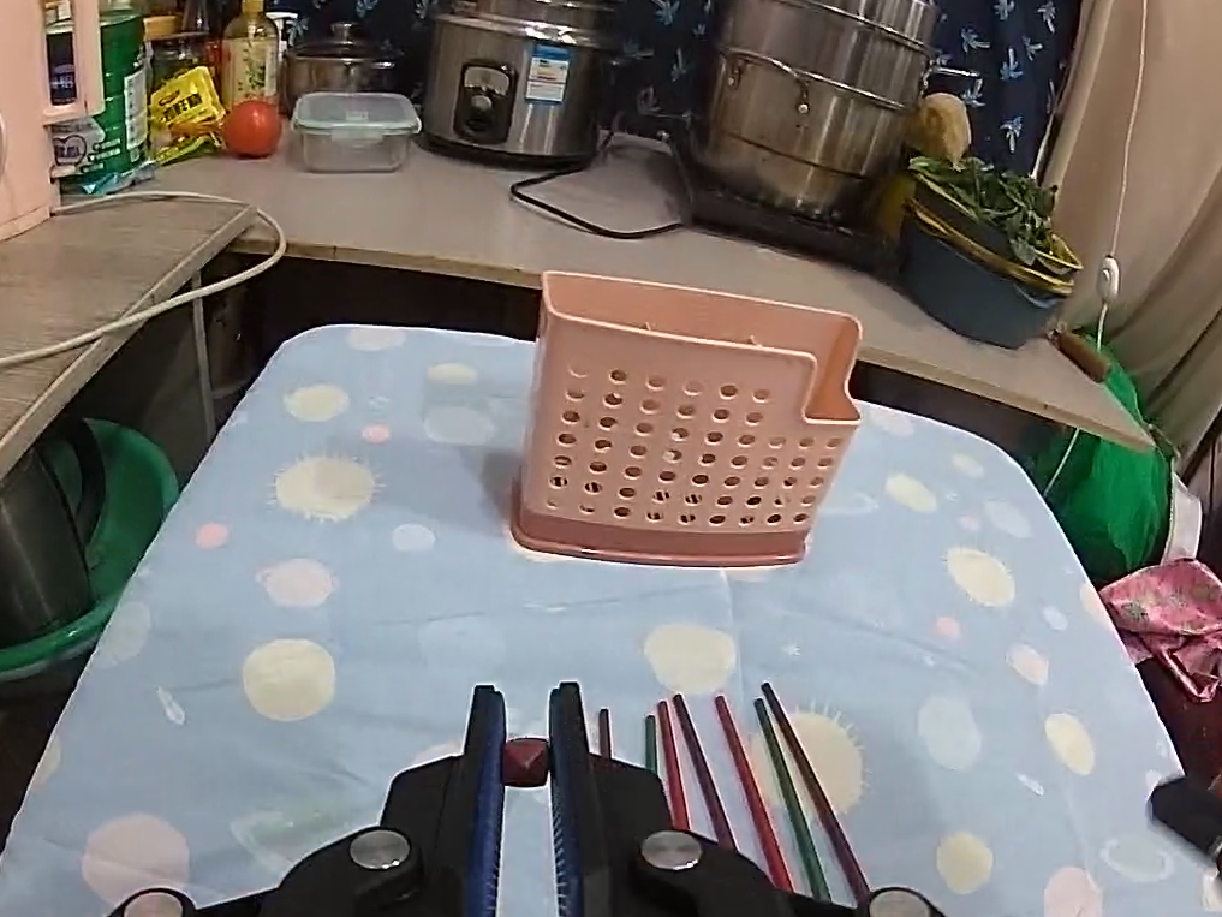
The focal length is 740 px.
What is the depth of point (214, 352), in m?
0.79
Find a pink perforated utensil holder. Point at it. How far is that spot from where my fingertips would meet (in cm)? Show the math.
Where the fingertips would meet: pixel (525, 705), depth ≈ 13.1 cm
Pink perforated utensil holder: pixel (693, 424), depth ≈ 37.1 cm
Ahead = object depth - fingertip depth = 37.1 - 13.1 = 24.0 cm
Right of the fingertips ≈ 8.6 cm
Down from the fingertips ≈ -8.0 cm
Straight-line distance = √(ahead² + right² + down²) = √(24.0² + 8.6² + (-8.0)²) = 26.7 cm
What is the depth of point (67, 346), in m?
0.40
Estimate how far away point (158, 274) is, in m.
0.49
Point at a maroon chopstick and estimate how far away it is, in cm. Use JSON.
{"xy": [747, 776], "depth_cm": 32.5}
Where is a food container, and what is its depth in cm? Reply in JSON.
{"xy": [346, 131], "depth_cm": 73.7}
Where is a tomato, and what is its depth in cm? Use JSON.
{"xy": [254, 126], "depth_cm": 77.3}
